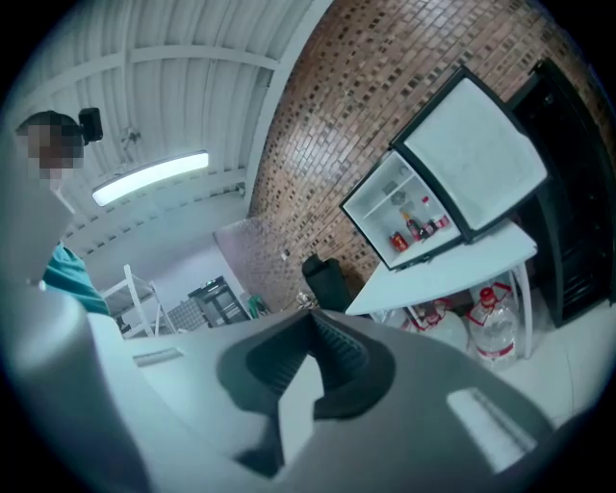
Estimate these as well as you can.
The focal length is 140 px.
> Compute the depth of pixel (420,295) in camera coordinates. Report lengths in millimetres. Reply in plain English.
About 391 mm.
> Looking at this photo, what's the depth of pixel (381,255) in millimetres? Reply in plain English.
678 mm.
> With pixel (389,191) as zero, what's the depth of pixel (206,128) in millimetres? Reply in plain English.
It's 419 mm deeper.
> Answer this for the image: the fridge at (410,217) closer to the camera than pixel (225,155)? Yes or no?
yes
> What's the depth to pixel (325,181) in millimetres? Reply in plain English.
1102 mm.
